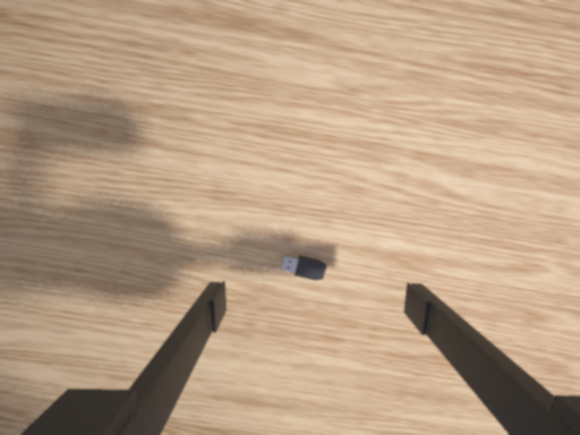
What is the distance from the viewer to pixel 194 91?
0.17 metres

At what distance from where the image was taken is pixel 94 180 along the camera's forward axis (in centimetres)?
17.9

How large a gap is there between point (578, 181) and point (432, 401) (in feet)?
0.74

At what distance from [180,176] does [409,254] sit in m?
0.20

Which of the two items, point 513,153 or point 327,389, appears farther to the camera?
point 327,389

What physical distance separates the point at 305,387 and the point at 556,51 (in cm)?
33.2

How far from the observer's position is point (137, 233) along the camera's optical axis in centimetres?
18.7

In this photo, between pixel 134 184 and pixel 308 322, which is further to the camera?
pixel 308 322

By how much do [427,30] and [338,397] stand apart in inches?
12.22

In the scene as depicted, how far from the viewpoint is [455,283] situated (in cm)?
19.3

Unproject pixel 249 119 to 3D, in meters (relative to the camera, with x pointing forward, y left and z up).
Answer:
(0.169, 0.030, 0.073)

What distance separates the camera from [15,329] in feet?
0.67

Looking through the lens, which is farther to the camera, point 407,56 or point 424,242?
point 424,242

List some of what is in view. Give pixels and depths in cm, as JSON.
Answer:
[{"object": "plug", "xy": [305, 266], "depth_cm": 18.2}]

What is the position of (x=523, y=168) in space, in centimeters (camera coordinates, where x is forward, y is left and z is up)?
(17.5, -18.0, 3.8)

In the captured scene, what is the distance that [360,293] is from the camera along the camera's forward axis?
0.20 m

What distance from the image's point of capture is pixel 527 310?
19.7cm

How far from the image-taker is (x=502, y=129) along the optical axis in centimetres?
16.9
